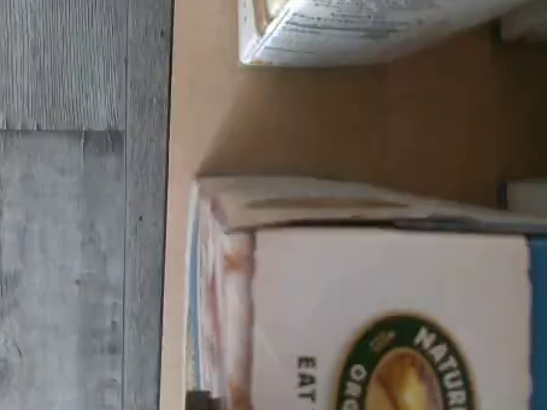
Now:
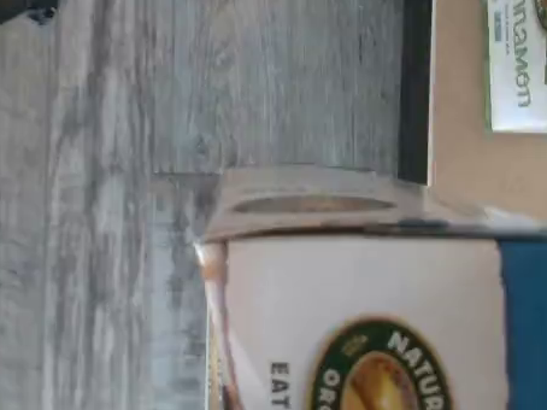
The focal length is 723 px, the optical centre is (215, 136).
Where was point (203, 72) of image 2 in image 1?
out of view
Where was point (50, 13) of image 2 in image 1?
out of view
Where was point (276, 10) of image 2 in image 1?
out of view
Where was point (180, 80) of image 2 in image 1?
out of view
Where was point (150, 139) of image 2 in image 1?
out of view
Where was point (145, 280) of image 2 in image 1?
out of view
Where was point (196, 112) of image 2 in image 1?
out of view
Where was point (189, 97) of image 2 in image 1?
out of view
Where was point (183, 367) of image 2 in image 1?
out of view
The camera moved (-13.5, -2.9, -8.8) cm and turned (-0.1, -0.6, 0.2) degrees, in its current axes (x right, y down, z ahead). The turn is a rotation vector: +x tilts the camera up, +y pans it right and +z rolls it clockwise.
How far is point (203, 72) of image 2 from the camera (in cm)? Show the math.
Same point in image 1: out of view, so can't triangulate
Depth ≈ 48.1 cm
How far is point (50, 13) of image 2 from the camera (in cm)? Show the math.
Same point in image 1: out of view, so can't triangulate
Depth ≈ 48.6 cm
